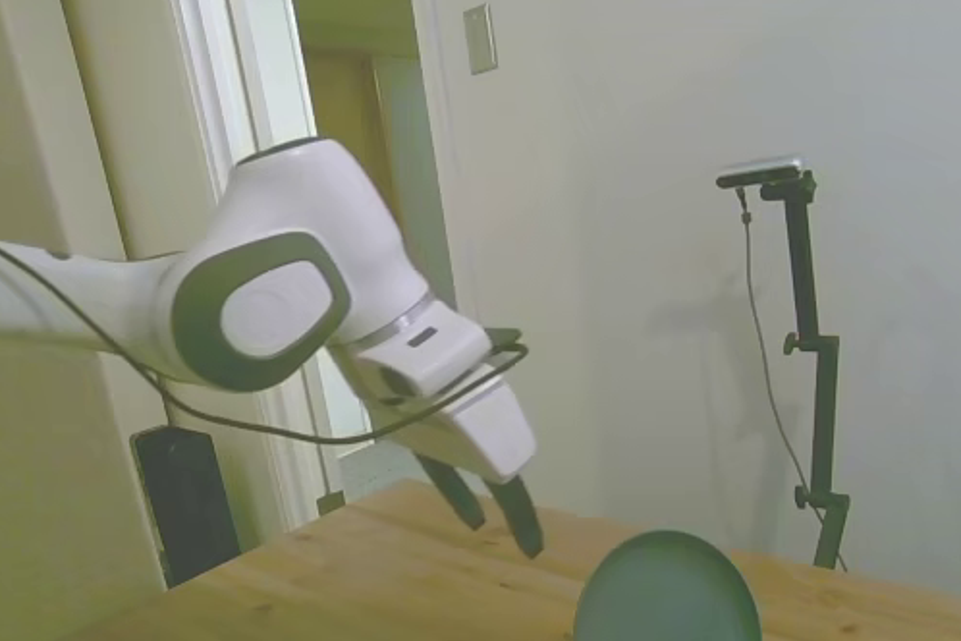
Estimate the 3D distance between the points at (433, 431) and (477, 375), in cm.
7.7
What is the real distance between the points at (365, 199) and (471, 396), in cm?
14.8
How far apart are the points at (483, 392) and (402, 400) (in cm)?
7.8
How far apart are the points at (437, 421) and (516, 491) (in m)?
0.08
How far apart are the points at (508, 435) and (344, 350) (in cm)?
13.0
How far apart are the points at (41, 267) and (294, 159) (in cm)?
17.6
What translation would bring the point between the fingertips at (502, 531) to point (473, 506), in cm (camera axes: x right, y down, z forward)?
-2.6, -1.7, 2.8
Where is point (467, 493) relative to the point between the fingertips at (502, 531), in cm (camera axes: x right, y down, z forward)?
-3.1, -3.0, 2.3
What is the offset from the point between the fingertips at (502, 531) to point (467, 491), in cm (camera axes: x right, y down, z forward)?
-3.1, -3.1, 2.3
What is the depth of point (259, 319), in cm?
45.2
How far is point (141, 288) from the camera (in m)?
0.52
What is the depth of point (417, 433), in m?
0.60
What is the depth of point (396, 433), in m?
0.64
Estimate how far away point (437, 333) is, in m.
0.52
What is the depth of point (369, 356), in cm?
52.2
